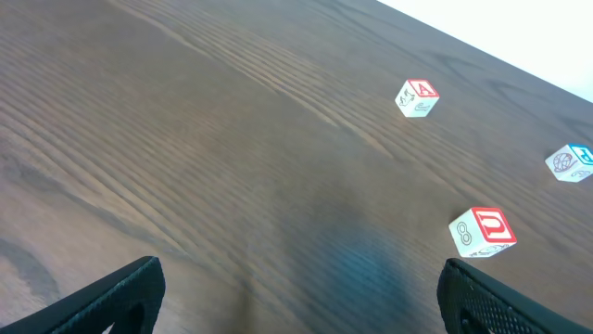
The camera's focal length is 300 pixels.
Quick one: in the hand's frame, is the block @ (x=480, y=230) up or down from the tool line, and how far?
down: 2.9 inches
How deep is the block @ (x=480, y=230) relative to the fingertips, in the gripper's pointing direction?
4.5 inches
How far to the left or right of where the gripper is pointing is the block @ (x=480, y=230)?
right: 5.5 inches
